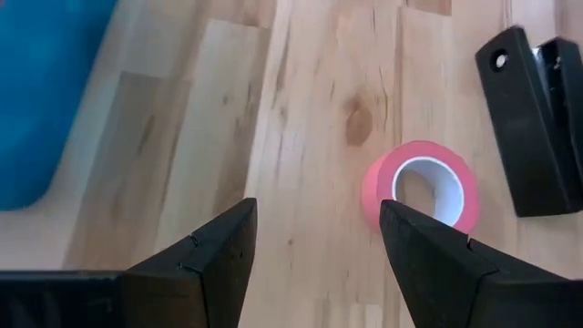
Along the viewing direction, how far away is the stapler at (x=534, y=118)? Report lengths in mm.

approx. 180 mm

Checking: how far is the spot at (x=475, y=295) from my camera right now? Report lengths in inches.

approx. 2.4 in

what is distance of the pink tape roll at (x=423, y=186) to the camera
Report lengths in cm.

approx. 19.1 cm

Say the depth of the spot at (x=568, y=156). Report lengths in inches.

approx. 6.8 in

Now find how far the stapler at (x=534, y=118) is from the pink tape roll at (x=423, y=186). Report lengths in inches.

approx. 3.1 in

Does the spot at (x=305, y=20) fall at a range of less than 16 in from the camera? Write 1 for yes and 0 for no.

1

